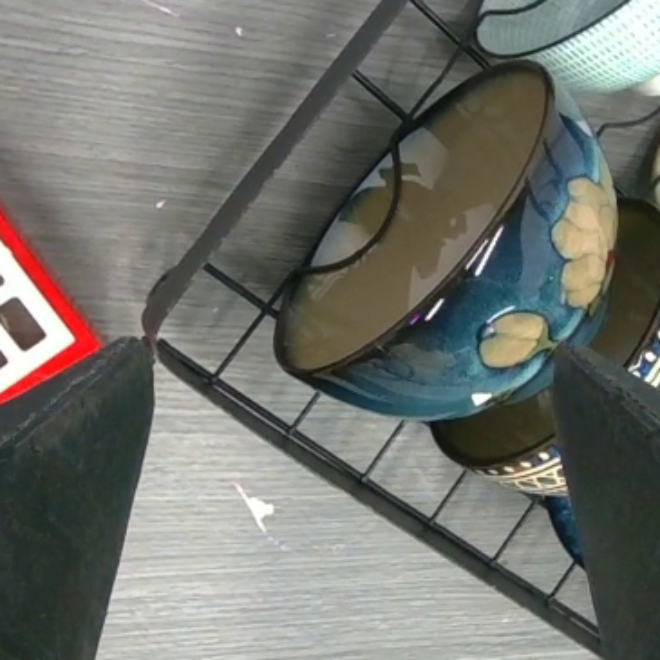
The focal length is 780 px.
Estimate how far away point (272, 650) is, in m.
0.320
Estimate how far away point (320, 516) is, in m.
0.322
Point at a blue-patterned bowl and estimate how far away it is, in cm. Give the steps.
Pixel: (451, 282)
Endpoints: (351, 404), (587, 123)
Size in the image = sqrt((587 - 351)^2 + (404 - 123)^2) = 367 px
Real size: about 10.9 cm
Distance = focal length * real size / size in the image = 780 * 10.9 / 367 = 23.2 cm
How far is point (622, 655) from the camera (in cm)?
10.8
